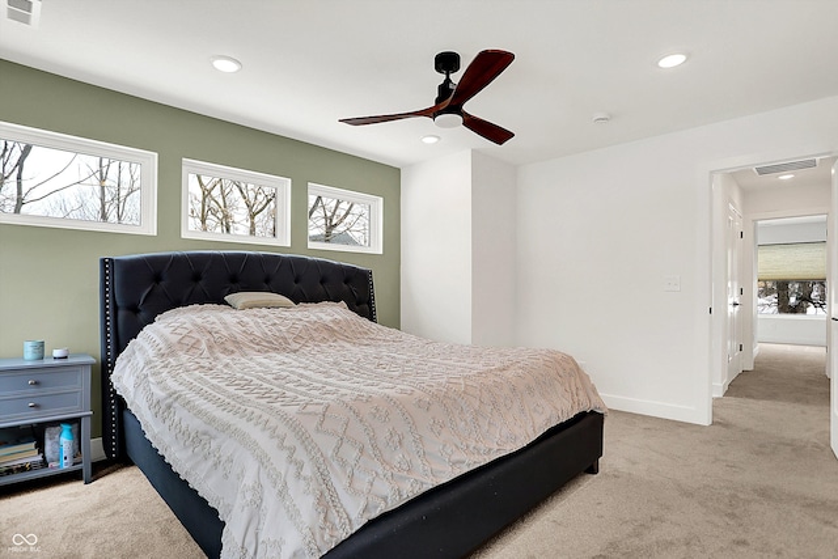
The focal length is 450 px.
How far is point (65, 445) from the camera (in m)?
2.463
